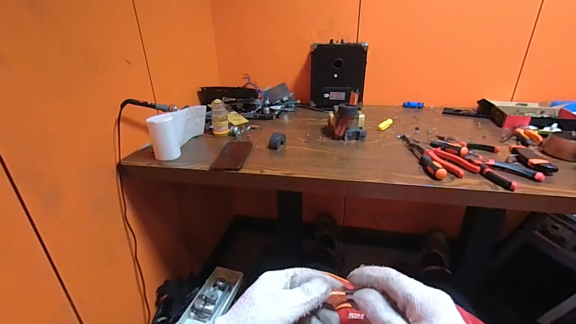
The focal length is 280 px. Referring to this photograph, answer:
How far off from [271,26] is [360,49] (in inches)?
13.52

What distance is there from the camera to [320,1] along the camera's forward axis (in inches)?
39.79

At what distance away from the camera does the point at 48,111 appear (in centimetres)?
49.4

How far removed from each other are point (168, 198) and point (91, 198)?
321mm

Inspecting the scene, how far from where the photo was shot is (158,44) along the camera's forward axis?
78.9 cm

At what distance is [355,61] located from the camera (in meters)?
1.000

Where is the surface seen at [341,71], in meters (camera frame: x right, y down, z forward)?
(0.196, -0.332, 1.024)

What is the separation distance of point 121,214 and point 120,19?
0.482 metres

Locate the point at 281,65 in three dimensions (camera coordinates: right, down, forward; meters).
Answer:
(-0.027, -0.388, 1.120)

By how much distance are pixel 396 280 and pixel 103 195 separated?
2.282ft

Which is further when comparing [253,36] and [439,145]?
[253,36]

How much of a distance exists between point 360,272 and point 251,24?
0.991m

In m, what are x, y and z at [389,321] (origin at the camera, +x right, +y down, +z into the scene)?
(0.102, 0.159, 0.279)

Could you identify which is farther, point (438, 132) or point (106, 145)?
point (438, 132)

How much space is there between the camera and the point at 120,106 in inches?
25.72

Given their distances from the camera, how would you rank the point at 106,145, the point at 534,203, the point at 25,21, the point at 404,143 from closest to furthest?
the point at 25,21 → the point at 106,145 → the point at 404,143 → the point at 534,203

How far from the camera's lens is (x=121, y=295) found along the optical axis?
77.5cm

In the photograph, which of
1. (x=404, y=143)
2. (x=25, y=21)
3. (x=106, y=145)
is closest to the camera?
(x=25, y=21)

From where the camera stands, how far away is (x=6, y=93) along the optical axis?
16.36 inches

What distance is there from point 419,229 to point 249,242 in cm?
78.5

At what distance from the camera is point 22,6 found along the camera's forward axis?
1.434 feet

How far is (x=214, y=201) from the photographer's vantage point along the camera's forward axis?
1.239 meters
